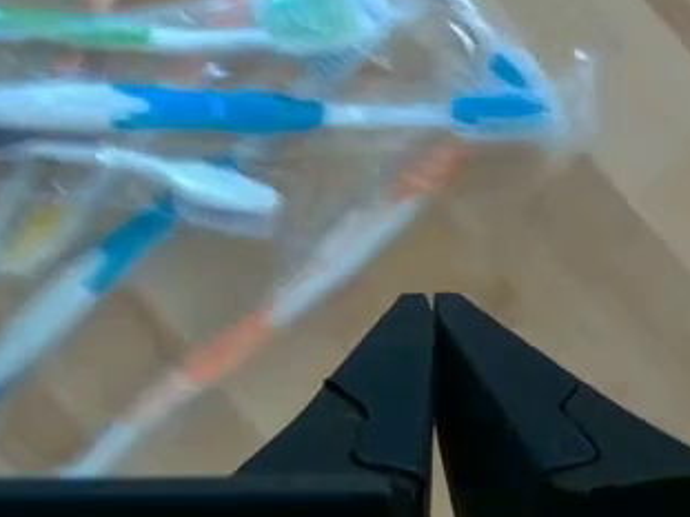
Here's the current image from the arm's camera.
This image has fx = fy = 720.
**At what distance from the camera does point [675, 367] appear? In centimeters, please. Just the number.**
21.6

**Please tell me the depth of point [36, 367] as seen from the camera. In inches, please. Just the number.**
9.3

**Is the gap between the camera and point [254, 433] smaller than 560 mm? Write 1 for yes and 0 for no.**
1

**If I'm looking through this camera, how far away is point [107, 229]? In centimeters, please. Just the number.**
22.5

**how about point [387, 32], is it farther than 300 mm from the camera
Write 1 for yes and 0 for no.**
0

